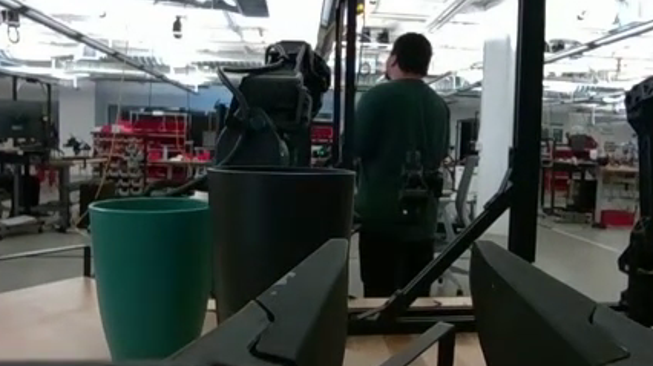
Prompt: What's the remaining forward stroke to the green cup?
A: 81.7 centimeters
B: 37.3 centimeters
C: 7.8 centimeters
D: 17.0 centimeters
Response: D

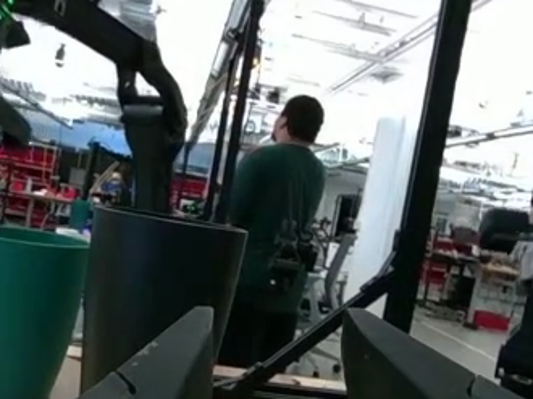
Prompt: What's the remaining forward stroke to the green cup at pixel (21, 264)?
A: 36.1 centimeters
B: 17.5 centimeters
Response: B

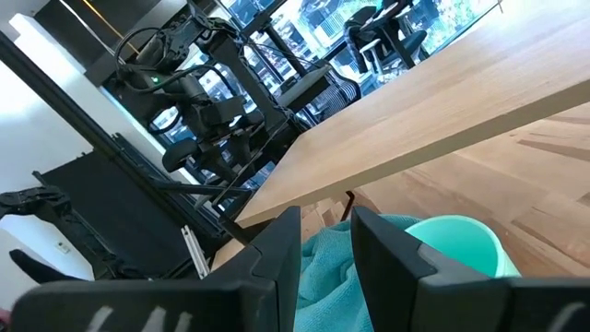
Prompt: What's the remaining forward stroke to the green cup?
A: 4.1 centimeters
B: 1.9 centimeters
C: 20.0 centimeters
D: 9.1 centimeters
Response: D

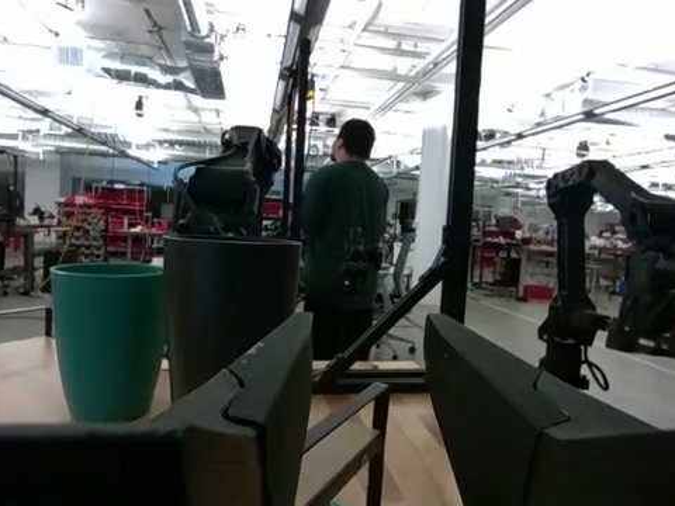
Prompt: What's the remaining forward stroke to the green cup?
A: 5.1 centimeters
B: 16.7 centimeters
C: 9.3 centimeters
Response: B

